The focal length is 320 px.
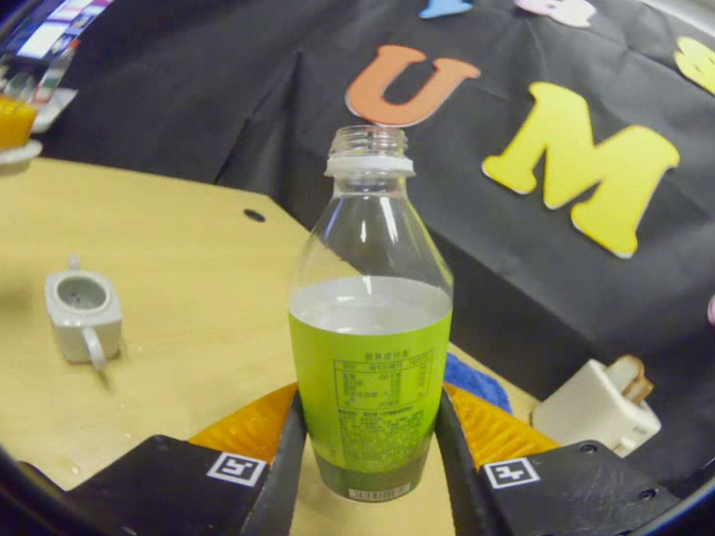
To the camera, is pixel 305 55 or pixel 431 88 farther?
pixel 305 55

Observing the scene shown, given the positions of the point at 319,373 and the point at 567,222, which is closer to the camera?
the point at 319,373

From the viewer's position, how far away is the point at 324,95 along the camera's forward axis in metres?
0.831

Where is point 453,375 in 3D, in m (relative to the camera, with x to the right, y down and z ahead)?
(0.120, 0.154, 0.373)

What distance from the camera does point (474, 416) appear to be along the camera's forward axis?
101 mm

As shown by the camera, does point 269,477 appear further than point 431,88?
No

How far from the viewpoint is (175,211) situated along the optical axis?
48.8 centimetres

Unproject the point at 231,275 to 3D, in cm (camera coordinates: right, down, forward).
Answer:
(-16.9, 1.0, 40.8)

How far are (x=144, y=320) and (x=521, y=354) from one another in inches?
23.16

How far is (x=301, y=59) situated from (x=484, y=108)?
2.135 feet

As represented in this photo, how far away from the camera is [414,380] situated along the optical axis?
97mm

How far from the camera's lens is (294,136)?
81.4 cm

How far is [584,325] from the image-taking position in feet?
1.488

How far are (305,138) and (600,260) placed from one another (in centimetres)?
77.6

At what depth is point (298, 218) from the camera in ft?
2.753

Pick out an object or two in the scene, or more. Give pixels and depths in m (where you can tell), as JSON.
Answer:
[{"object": "wooden table", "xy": [191, 234], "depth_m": 0.450}, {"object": "white teapot lid", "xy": [12, 153]}, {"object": "water bottle", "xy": [371, 350]}, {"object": "white box", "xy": [596, 403], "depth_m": 0.292}]

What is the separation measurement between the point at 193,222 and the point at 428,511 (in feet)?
1.816

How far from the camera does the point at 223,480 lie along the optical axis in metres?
0.056
